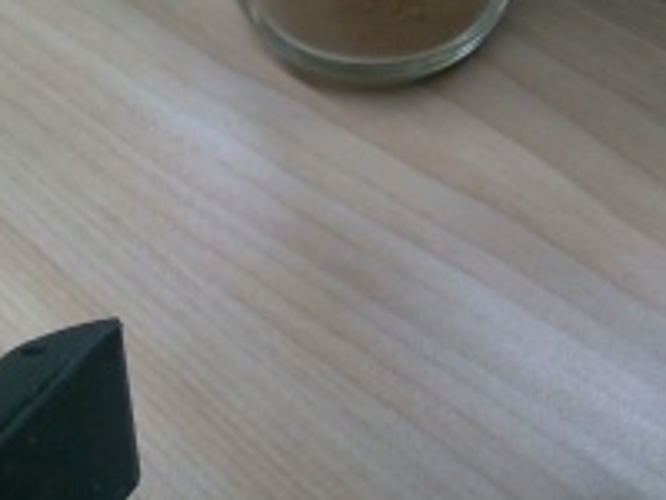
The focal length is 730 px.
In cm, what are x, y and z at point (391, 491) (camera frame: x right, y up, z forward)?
(1.1, -4.6, 13.6)

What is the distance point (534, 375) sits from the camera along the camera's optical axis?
0.145 meters

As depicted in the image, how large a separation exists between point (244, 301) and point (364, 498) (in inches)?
1.89

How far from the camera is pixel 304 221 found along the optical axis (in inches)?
6.44

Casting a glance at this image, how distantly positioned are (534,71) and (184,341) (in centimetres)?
10.6

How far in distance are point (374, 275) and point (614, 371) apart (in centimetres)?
5.4

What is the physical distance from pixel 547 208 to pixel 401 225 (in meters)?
0.034

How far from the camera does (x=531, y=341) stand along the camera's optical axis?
0.488ft

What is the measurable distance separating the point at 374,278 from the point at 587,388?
5.0cm

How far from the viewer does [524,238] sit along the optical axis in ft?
0.523

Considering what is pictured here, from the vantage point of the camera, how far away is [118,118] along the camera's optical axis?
0.177m

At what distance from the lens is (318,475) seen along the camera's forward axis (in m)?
0.138

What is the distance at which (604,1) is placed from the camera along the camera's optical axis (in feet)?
0.617

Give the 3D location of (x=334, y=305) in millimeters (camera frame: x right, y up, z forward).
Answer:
(1, -12, 154)

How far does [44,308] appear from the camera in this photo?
0.156 meters

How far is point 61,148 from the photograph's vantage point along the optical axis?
173 millimetres

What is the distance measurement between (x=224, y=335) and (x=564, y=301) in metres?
0.072

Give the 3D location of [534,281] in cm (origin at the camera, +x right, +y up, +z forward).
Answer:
(4.4, -0.7, 15.4)
